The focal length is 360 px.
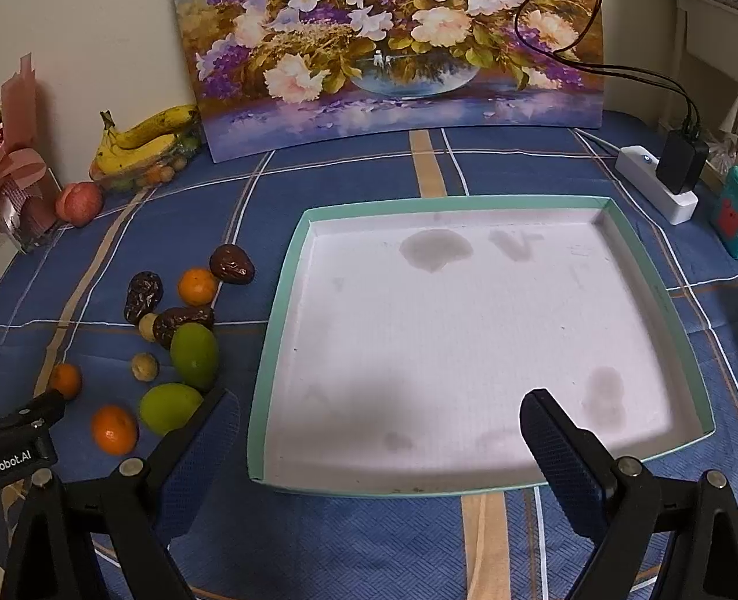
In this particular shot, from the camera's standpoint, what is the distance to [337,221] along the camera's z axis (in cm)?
31.4

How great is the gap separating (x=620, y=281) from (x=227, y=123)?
1.683 feet

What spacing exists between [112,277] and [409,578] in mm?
425

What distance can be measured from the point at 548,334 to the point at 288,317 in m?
0.19

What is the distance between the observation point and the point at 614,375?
0.20m

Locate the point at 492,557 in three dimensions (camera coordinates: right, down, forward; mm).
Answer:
(68, 145, 152)

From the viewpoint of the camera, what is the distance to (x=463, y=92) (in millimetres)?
398

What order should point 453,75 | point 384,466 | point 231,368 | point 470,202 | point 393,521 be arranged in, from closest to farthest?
point 393,521 < point 384,466 < point 231,368 < point 470,202 < point 453,75

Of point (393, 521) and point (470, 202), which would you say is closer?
point (393, 521)

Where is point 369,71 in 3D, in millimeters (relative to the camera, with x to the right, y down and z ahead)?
(-1, -293, 389)

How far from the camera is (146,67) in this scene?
40.7 cm

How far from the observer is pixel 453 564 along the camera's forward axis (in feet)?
0.51

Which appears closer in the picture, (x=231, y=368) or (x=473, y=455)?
(x=473, y=455)

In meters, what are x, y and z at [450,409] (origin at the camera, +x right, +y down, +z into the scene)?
(0.051, 0.068, 0.211)

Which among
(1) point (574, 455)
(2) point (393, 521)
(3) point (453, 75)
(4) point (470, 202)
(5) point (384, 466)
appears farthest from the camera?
(3) point (453, 75)

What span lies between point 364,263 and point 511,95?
1.070 ft

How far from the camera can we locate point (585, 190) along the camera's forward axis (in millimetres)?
322

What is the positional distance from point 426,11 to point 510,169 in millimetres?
231

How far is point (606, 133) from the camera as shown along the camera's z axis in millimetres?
400

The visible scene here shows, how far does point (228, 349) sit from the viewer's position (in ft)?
0.87

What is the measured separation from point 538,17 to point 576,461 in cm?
50.5

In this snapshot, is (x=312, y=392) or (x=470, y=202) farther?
(x=470, y=202)

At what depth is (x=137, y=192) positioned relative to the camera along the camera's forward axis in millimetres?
475
